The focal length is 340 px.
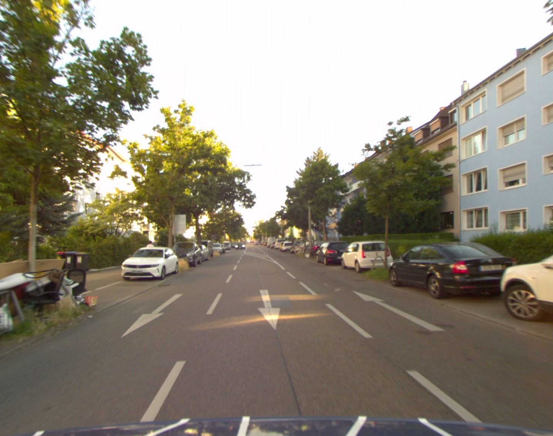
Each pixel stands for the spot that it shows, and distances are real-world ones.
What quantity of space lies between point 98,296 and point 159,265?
3.82 metres

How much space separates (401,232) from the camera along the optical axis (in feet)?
97.3

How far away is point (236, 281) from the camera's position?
1423 centimetres

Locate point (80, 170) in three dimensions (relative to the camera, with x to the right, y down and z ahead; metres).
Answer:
(-4.62, -1.12, 7.76)

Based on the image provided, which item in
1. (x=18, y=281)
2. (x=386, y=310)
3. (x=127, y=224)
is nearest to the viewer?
(x=18, y=281)

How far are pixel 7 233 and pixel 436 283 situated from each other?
509 inches

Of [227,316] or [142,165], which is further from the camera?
[142,165]

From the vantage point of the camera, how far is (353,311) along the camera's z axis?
8266 mm

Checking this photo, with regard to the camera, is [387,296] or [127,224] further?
[127,224]

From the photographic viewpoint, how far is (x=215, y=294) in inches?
424

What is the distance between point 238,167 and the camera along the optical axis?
34.3m

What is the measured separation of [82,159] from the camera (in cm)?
742

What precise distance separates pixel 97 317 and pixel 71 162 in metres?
3.76

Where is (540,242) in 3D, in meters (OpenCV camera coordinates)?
(8.36, 0.85, 11.81)

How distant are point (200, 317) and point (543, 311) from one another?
6.42 meters

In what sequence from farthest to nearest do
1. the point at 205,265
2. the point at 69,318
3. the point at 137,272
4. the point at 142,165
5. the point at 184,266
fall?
the point at 205,265, the point at 184,266, the point at 142,165, the point at 137,272, the point at 69,318

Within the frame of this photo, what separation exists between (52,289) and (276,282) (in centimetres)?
875

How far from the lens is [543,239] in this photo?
39.1ft

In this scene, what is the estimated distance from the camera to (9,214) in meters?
10.3

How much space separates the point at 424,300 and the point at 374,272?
464 cm

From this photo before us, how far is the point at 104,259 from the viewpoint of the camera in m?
20.6

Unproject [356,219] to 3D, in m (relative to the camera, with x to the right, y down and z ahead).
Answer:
(9.09, 0.26, 41.69)

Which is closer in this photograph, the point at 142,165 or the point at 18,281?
the point at 18,281
